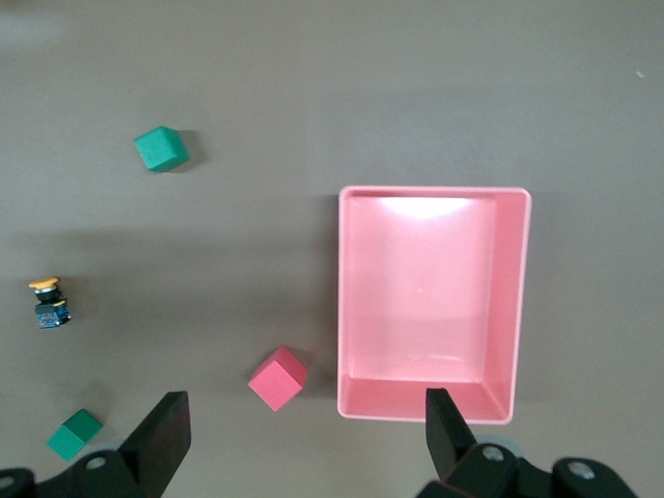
Prompt: What's the minimum gripper opening that fits around the green cube at pixel (162, 150), in inches?
Response: 2.5 inches

Prompt: How far is the green cube at pixel (162, 150) to the pink bin at pixel (432, 256), in inches?
Response: 16.9 inches

